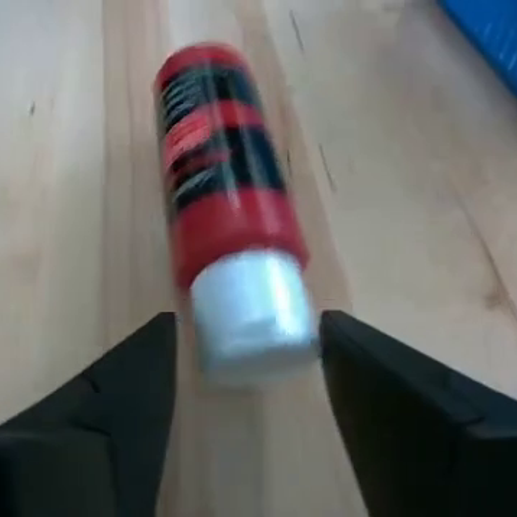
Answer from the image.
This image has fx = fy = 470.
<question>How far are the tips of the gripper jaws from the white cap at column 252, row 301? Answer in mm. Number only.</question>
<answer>18</answer>
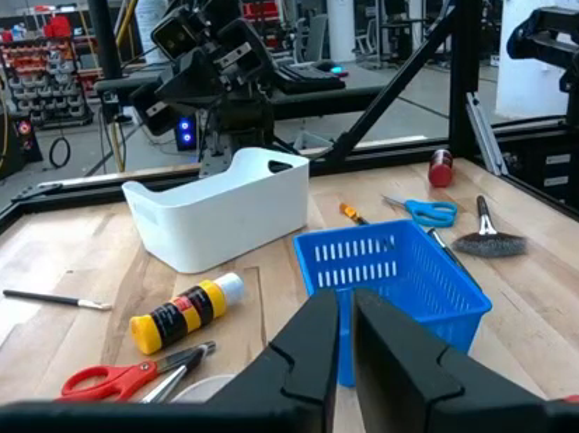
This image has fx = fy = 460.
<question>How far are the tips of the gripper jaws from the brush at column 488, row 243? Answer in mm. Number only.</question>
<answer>401</answer>
